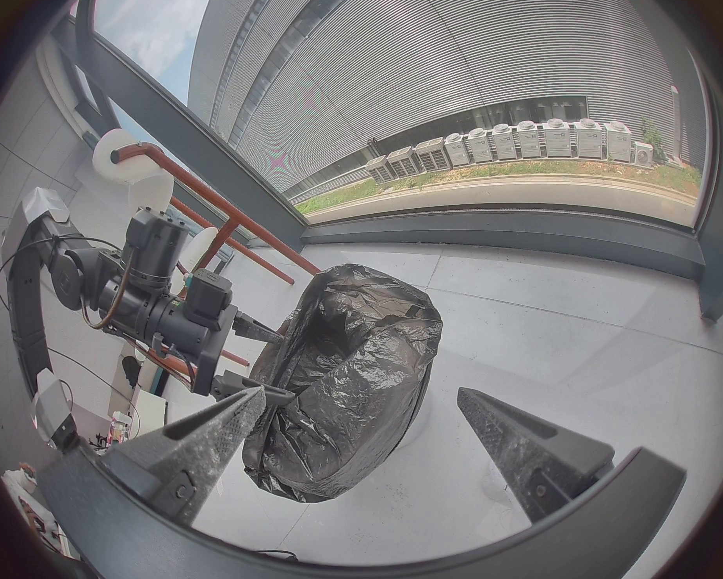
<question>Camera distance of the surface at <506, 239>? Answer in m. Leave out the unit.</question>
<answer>0.384</answer>
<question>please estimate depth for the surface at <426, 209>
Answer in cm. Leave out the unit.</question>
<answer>55.9</answer>
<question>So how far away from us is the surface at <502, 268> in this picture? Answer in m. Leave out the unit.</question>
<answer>0.387</answer>
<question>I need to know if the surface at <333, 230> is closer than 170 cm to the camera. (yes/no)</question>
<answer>Yes.</answer>
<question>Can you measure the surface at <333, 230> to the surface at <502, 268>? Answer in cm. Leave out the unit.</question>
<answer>65.6</answer>
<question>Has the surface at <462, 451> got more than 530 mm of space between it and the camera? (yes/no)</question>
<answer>No.</answer>
